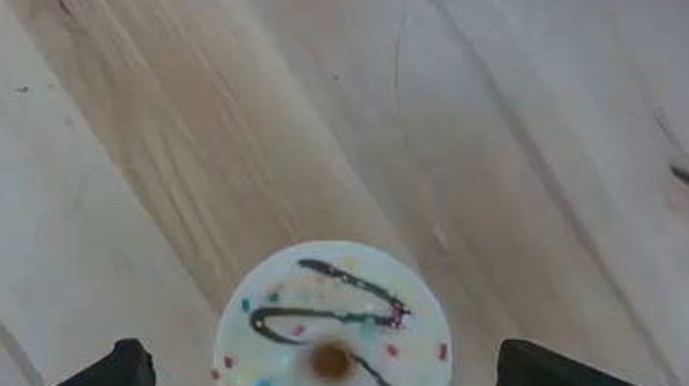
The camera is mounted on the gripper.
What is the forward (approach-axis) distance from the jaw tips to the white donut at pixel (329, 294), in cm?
0.9 cm.
